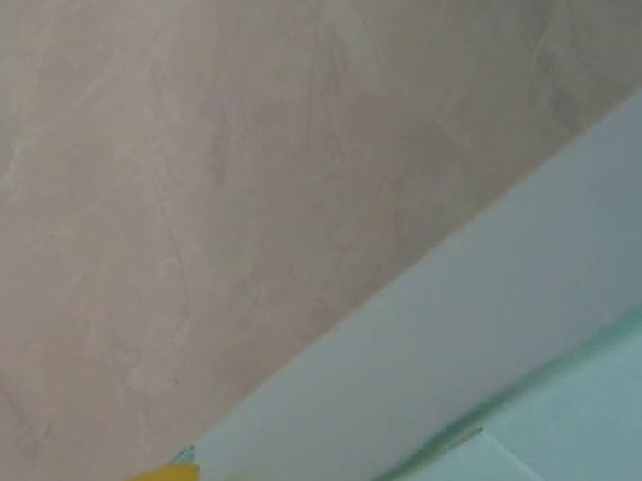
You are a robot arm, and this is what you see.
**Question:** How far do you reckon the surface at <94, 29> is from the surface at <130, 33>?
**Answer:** It comes to 1.2 inches.

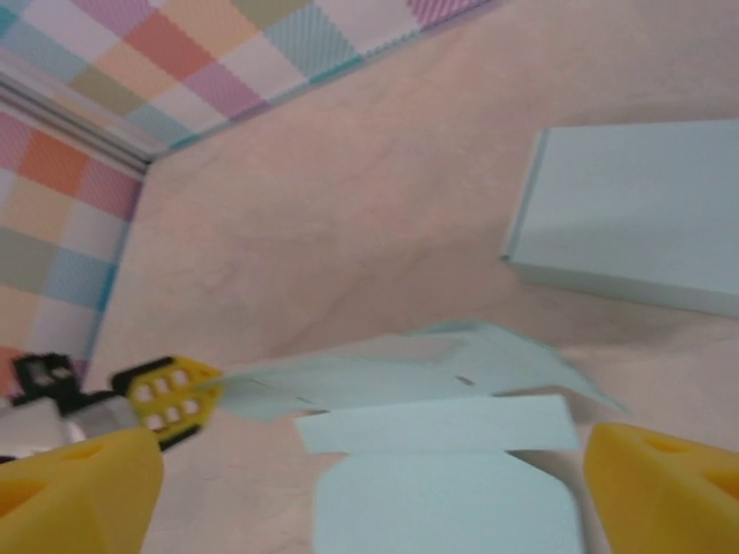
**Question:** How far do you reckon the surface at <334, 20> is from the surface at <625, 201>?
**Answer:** It comes to 15.9 inches.

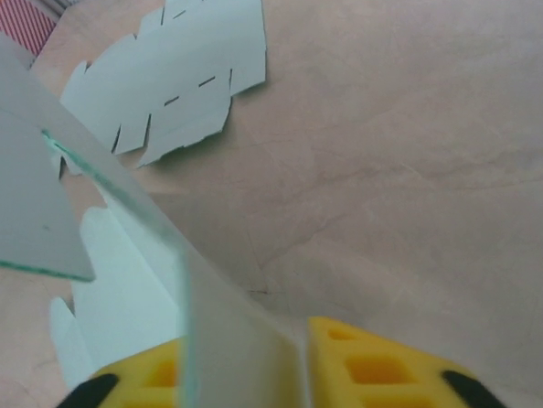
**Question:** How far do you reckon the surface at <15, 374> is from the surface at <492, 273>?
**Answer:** It comes to 15.0 inches.

